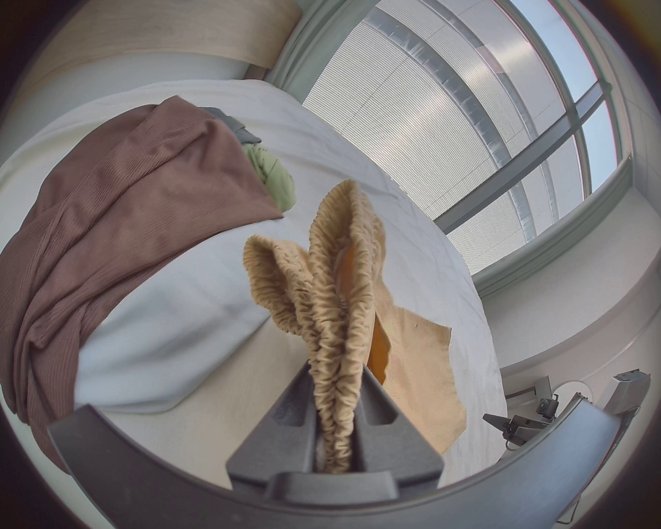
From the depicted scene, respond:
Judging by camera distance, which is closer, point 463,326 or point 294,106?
point 463,326

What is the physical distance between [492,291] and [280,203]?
2.14 metres

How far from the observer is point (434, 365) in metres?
0.30

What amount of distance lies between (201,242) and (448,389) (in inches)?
18.92

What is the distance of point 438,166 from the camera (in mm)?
1015

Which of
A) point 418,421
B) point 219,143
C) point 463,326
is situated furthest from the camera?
point 463,326

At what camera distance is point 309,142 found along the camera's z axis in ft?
1.57

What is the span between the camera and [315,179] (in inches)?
14.96

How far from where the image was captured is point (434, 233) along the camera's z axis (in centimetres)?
93.9

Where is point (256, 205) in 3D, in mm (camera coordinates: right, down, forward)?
(-87, -71, 198)

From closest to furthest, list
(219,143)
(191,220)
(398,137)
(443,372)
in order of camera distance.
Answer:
(191,220) → (219,143) → (443,372) → (398,137)

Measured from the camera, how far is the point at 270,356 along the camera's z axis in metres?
0.16

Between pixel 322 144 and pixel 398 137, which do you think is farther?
pixel 398 137

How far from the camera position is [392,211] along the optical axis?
0.60 m

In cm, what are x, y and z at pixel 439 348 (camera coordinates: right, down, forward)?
(24.1, 18.5, 33.6)

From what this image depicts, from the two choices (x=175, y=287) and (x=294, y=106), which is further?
(x=294, y=106)

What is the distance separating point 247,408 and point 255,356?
4.9 cm

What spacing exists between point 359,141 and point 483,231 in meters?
1.23

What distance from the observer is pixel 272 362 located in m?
0.16

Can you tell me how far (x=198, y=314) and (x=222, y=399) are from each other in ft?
0.25

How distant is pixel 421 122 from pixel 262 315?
130.1 centimetres

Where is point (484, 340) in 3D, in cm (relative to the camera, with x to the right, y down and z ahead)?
(75.8, 37.1, 66.5)

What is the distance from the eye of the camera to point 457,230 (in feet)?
4.09
